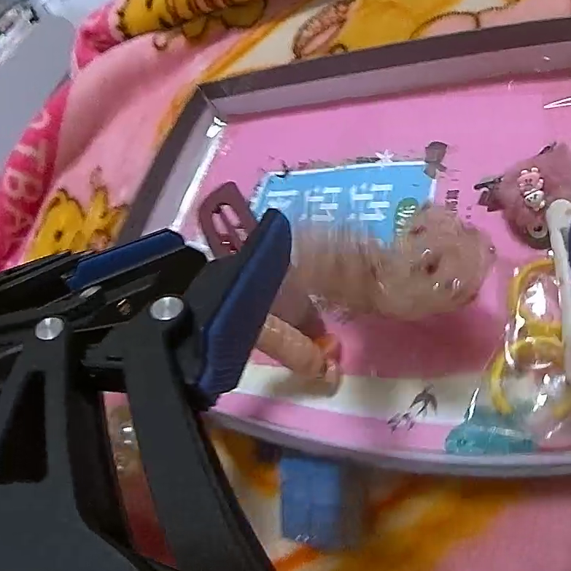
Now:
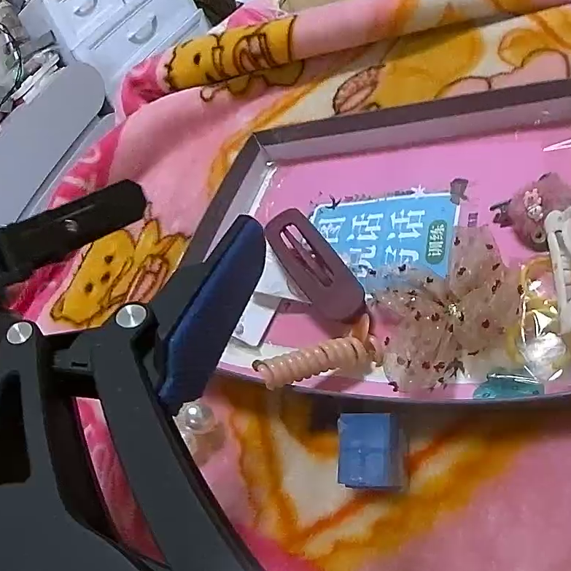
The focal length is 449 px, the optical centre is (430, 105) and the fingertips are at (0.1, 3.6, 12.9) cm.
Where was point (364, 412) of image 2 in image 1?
[310, 461]
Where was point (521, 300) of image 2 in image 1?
[511, 318]
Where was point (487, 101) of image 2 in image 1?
[474, 43]
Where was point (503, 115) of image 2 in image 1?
[494, 61]
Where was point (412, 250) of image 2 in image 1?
[375, 237]
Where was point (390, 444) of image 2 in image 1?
[340, 501]
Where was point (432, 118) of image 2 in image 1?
[406, 64]
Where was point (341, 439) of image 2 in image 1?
[283, 489]
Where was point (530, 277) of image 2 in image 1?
[525, 287]
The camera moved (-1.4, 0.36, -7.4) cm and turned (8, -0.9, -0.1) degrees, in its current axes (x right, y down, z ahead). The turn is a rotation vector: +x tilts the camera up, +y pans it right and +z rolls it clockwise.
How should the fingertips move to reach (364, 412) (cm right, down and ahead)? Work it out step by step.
Same point in image 1: (310, 461)
Lens distortion: too large to triangulate
Depth by eye ≈ 19.0 cm
Right of the camera ≈ -3.4 cm
Down from the camera ≈ 15.9 cm
From the fingertips = (right, down, depth) - fingertips = (-3.4, 15.9, 19.0) - (0.1, 3.6, 12.9) = (-3.5, 12.3, 6.1) cm
Between the fingers? no
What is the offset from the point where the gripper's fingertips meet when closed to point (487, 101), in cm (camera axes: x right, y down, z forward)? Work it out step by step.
Same point in image 1: (474, 43)
Lens distortion: small
Without the rotation = (474, 43) rotated by (-8, 0.9, 0.1) degrees = (481, 106)
Shift in x = 481 - 487 = -6 px, too small to triangulate
Depth by eye ≈ 34.9 cm
Right of the camera = (x - centre x) × depth / focal length = (487 - 430) × 34.9 / 449 = 4.4 cm
Down from the camera = (y - centre y) × depth / focal length = (101 - 105) × 34.9 / 449 = -0.3 cm
From the fingertips = (right, down, depth) - fingertips = (4.4, -0.3, 34.9) - (0.1, 3.6, 12.9) = (4.3, -3.9, 22.0) cm
Between the fingers? no
